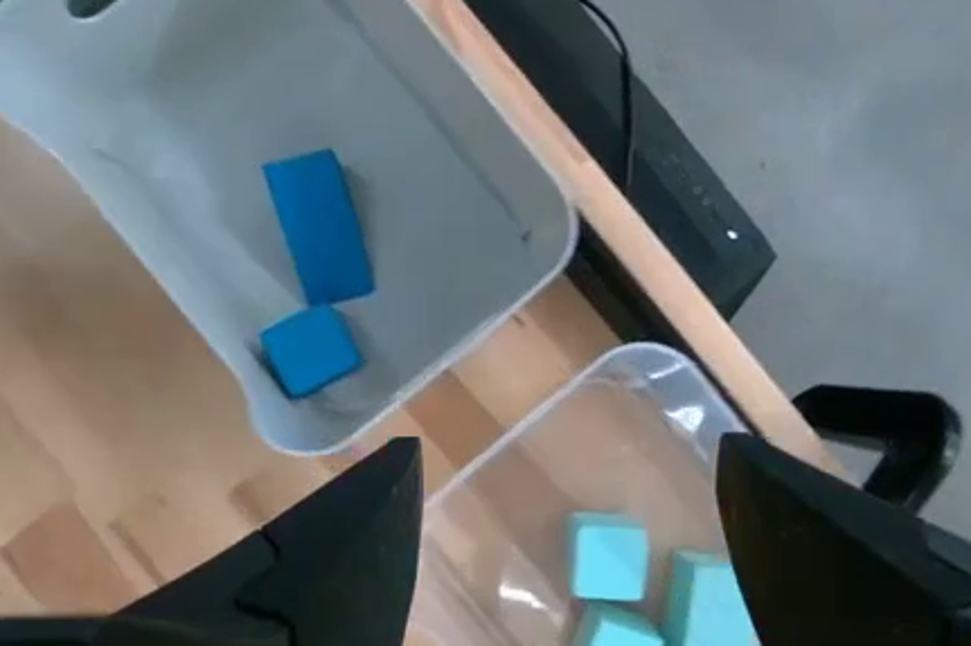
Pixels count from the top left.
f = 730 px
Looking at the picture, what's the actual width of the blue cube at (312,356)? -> Approx. 35mm
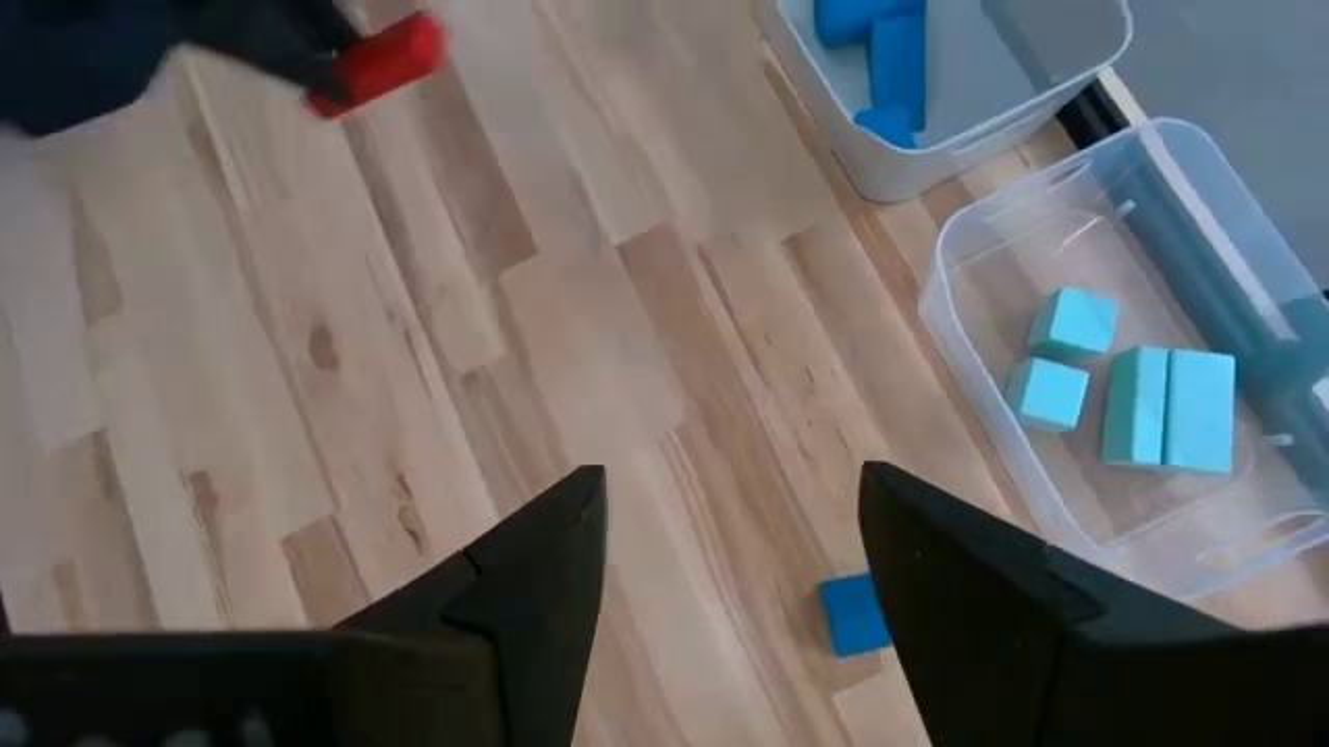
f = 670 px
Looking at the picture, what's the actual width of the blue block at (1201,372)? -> Approx. 33mm
